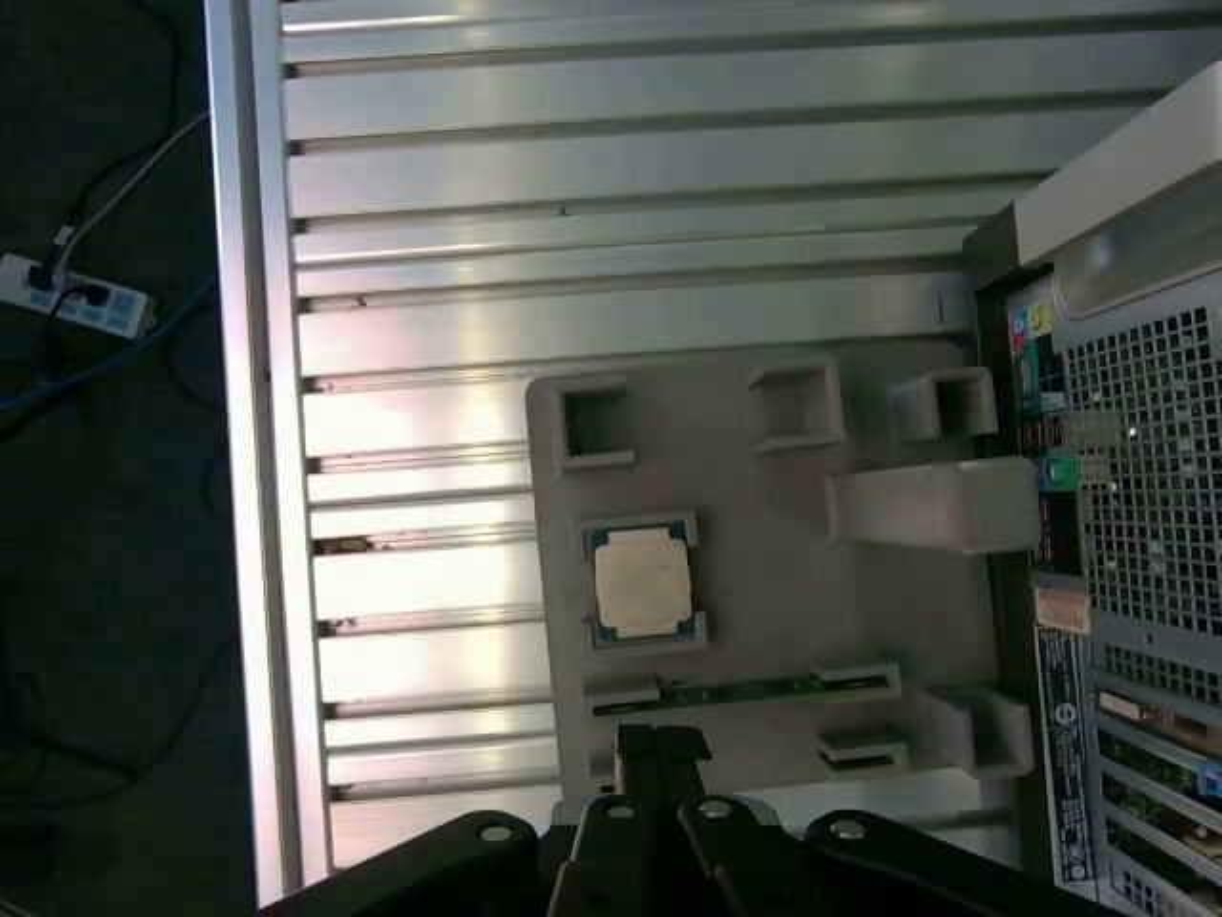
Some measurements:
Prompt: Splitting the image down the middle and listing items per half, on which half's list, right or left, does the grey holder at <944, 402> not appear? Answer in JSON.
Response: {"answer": "left"}

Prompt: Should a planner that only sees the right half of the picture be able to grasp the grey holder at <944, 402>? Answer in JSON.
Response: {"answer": "yes"}

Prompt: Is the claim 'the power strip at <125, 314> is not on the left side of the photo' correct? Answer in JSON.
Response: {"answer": "no"}

